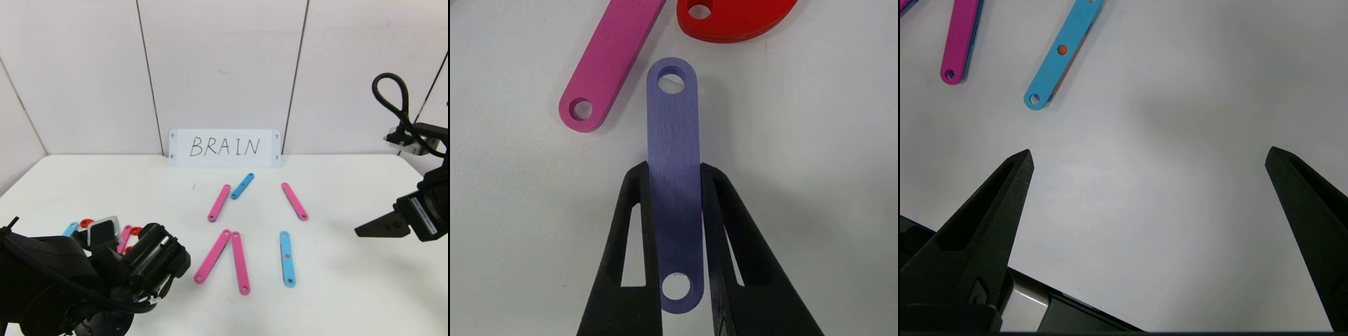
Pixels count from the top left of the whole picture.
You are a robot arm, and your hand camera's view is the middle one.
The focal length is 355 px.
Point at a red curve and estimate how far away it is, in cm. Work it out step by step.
Pixel: (739, 14)
Opposite edges: (677, 18), (782, 18)
Apparent size = 782 - 677 = 105 px
Actual size: about 4.3 cm
Depth = focal length * actual size / apparent size = 355 * 4.3 / 105 = 14.5 cm
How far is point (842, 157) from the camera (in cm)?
14.7
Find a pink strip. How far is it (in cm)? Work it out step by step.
Pixel: (610, 60)
Opposite edges: (588, 44), (632, 67)
Apparent size = sqrt((632 - 588)^2 + (67 - 44)^2) = 50 px
Actual size: about 1.9 cm
Depth = focal length * actual size / apparent size = 355 * 1.9 / 50 = 13.5 cm
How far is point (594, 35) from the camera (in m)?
0.139
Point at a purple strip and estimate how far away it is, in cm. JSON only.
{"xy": [673, 157], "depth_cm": 11.8}
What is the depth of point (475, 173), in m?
0.146
